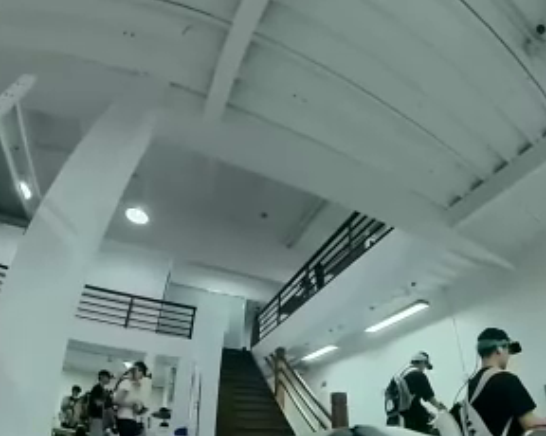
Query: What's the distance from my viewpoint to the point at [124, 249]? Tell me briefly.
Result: Roughly 22.0 feet from the viewpoint.
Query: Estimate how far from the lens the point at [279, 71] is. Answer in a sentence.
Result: It's 5.4 feet away.
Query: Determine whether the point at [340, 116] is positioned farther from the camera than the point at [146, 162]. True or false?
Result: false
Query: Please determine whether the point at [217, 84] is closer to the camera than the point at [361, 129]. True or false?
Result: true
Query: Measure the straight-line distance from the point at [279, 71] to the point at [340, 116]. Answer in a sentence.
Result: I'd say 1.5 feet.
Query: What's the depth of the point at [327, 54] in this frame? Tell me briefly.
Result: 5.0 feet or so.
